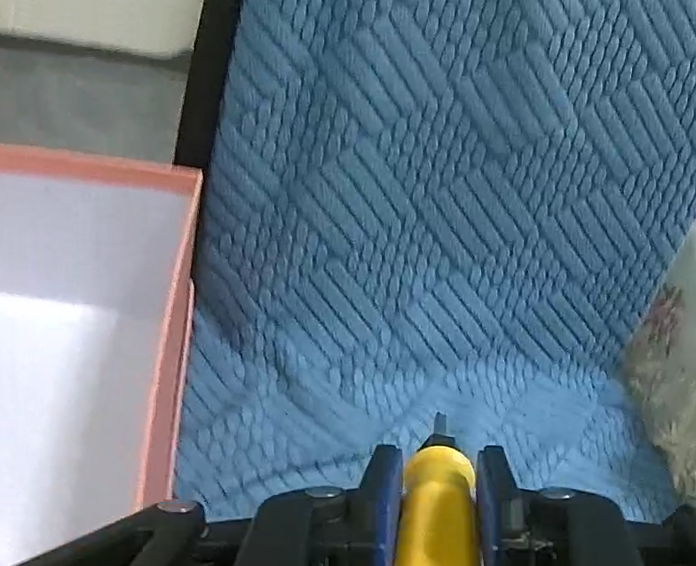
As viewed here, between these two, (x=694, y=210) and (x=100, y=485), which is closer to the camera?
(x=100, y=485)

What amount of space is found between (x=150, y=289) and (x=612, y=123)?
1.114 feet

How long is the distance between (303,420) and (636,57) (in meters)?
0.329

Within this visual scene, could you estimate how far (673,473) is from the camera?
1.482 ft

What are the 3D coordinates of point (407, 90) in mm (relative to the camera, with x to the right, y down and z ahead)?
(36, -121, 405)

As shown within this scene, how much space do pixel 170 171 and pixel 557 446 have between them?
1.071ft

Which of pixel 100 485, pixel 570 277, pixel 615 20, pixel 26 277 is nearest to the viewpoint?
pixel 100 485

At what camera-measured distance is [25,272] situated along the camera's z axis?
1.419 feet

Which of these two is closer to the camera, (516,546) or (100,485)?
(516,546)

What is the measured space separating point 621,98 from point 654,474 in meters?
0.281

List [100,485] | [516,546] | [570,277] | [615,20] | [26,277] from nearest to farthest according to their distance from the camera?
[516,546] < [100,485] < [615,20] < [26,277] < [570,277]

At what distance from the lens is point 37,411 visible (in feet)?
1.247

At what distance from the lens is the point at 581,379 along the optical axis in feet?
1.731

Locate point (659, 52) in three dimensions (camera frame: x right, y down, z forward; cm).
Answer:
(20.6, -15.9, 39.7)

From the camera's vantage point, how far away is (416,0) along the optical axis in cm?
37.5

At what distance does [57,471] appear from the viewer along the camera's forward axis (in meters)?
0.351

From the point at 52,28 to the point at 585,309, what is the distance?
443 mm

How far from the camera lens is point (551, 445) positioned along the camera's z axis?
1.492ft

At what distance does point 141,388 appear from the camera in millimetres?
416

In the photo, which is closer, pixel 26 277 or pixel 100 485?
pixel 100 485

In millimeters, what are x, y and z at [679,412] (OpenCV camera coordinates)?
(251, 99, 456)

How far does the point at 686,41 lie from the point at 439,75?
17.5 centimetres

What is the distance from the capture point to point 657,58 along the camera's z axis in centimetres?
40.0
